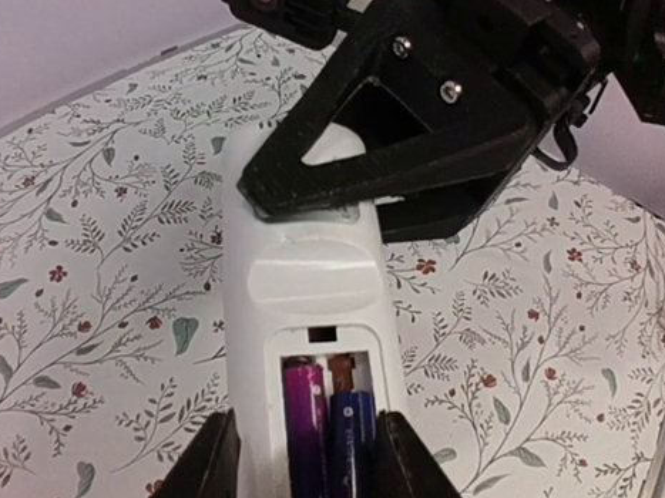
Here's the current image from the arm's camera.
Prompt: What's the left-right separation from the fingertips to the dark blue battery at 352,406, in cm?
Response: 1.0 cm right

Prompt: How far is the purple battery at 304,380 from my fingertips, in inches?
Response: 0.6 in

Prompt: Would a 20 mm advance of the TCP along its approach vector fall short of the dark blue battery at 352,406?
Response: No

